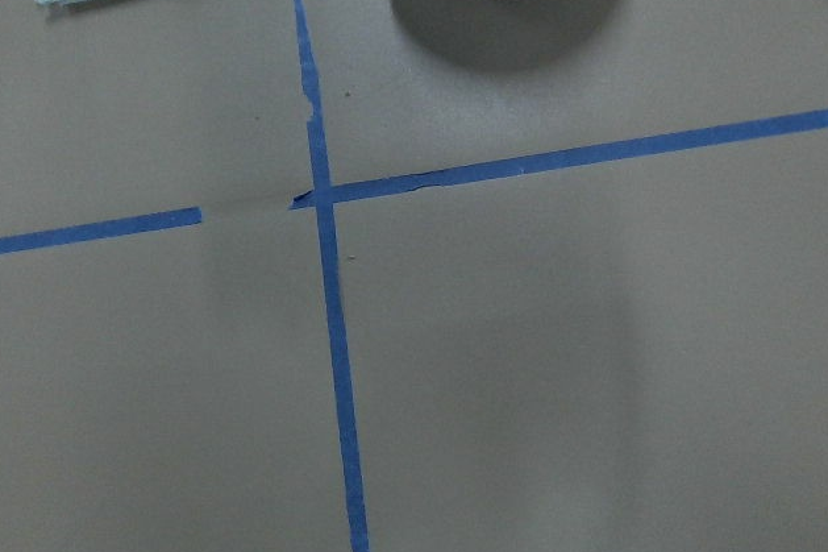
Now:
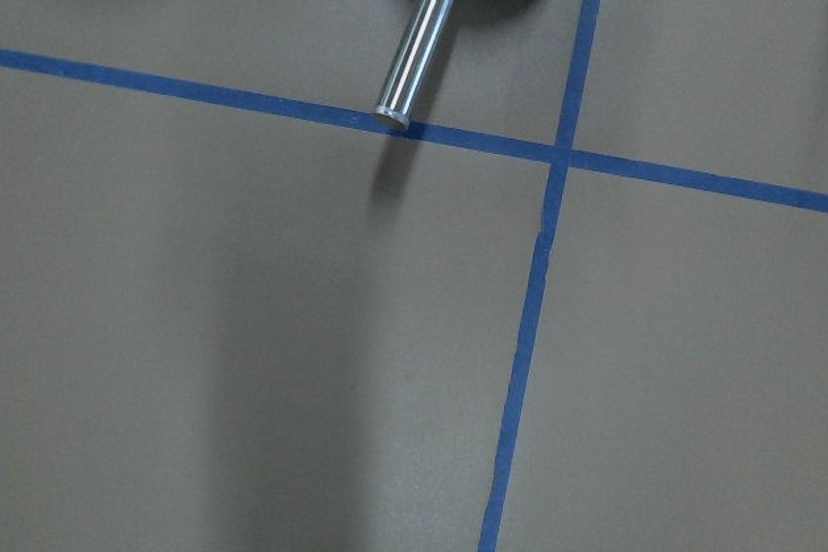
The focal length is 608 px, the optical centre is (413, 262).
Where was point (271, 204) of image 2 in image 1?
[784, 229]
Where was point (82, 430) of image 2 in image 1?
[669, 538]
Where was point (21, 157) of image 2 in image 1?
[506, 266]
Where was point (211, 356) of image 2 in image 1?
[782, 409]
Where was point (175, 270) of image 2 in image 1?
[709, 329]
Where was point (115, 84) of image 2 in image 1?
[578, 165]
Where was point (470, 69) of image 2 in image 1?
out of view
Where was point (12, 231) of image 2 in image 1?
[520, 344]
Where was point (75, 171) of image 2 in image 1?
[567, 262]
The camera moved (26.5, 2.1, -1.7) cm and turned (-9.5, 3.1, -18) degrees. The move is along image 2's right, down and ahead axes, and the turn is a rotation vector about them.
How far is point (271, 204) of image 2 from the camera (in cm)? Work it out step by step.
In image 1: (784, 229)
Lens distortion: small
Without the rotation = (784, 229) rotated by (9.5, -3.1, 18) degrees = (751, 240)
Shift in x = 751 − 271 = 480 px
Pixels from centre = 751 − 413 = 338 px
Depth = (focal length × move right − pixels from centre × move ahead) / shift = (608 × 26.5 − 338 × (-1.7)) / 480 = (16112 − (-574.6)) / 480 = 16686.6 / 480 = 34.8 cm
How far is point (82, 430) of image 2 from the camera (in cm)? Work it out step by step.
In image 1: (669, 538)
Lens distortion: small
Without the rotation = (669, 538) rotated by (9.5, -3.1, 18) degrees = (542, 476)
Shift in x = 542 − 82 = 460 px
Pixels from centre = 542 − 413 = 129 px
Depth = (focal length × move right − pixels from centre × move ahead) / shift = (608 × 26.5 − 129 × (-1.7)) / 460 = (16112 − (-219.3)) / 460 = 16331.3 / 460 = 35.5 cm
